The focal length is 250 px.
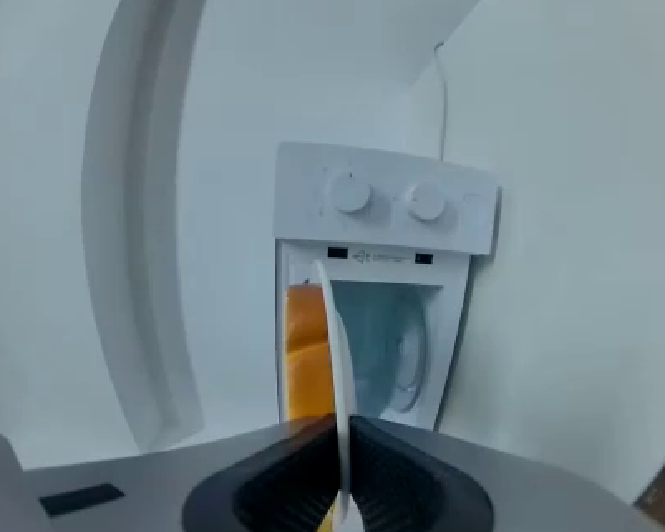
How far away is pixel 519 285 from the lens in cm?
22.1

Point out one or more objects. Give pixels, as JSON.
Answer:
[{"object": "plate", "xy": [334, 347]}]

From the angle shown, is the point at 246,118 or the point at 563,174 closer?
the point at 563,174

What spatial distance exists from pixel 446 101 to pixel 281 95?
1.264 feet

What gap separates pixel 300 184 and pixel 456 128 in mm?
295

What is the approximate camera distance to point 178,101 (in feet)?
1.784

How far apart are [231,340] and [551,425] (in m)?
0.687

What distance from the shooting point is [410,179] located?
23.9 cm

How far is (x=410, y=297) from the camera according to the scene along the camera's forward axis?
407mm

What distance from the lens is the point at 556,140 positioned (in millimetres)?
174

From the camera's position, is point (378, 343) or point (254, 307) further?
point (254, 307)

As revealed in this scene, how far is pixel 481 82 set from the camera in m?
0.283

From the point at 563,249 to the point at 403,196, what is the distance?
0.516 ft

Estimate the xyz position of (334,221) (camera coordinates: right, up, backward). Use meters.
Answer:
(0.001, 0.043, -0.242)

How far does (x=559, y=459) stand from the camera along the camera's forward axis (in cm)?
12.9

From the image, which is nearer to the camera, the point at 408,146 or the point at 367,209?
the point at 367,209

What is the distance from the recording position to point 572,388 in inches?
5.48

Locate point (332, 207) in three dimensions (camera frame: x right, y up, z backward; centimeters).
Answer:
(0.0, 5.6, -24.0)
